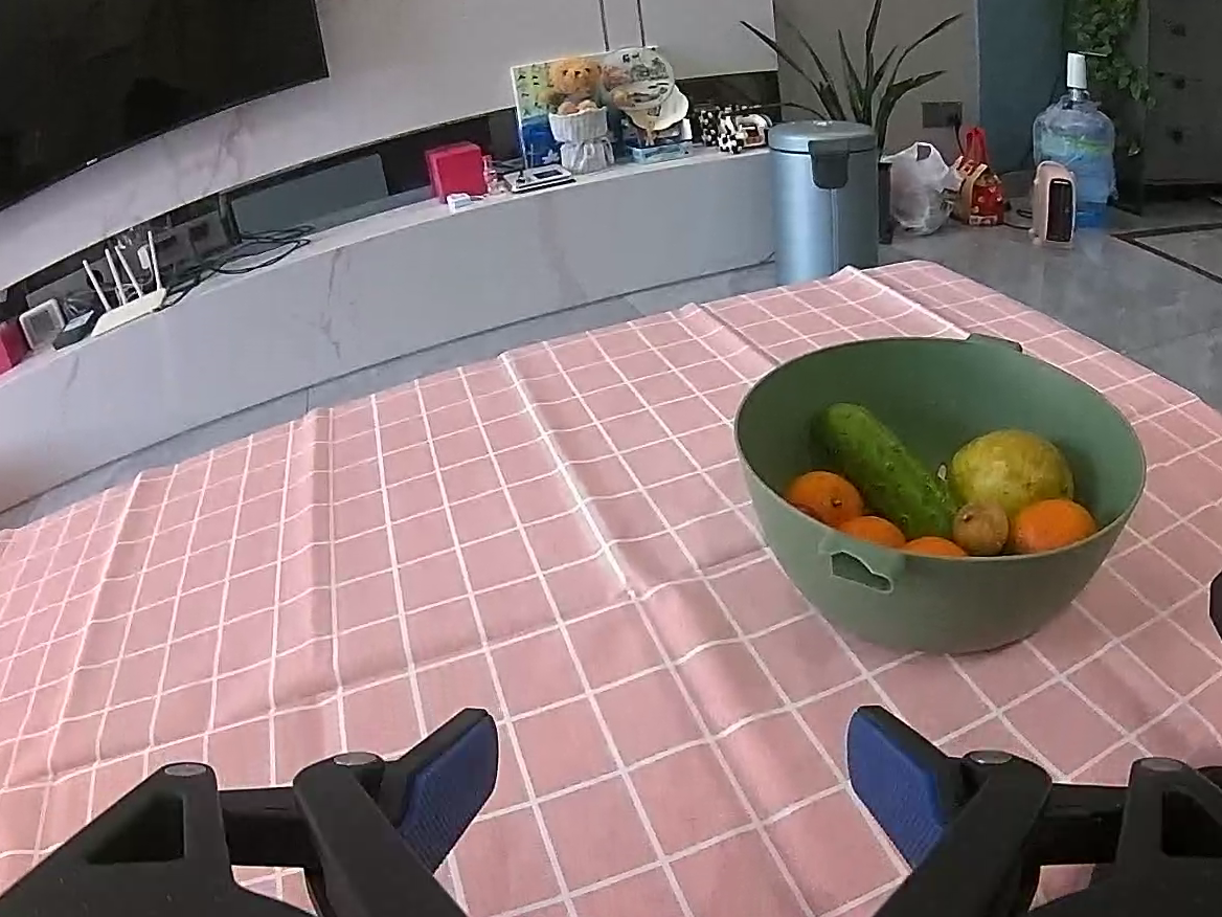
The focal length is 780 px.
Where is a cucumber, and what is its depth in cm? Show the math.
Pixel: (883, 471)
Edge pixels: (862, 496), (909, 448)
Size in pixels = √((909 − 862)² + (496 − 448)²) = 67 px
Physical size ≈ 3.4 cm
Depth = focal length × physical size ÷ size in pixels = 780 × 3.4 ÷ 67 = 39.6 cm
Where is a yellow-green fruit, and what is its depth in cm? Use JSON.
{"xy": [1014, 469], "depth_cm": 34.7}
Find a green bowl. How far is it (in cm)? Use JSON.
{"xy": [941, 607], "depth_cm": 29.2}
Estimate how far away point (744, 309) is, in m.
0.672
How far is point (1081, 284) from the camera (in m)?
1.715
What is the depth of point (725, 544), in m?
0.416
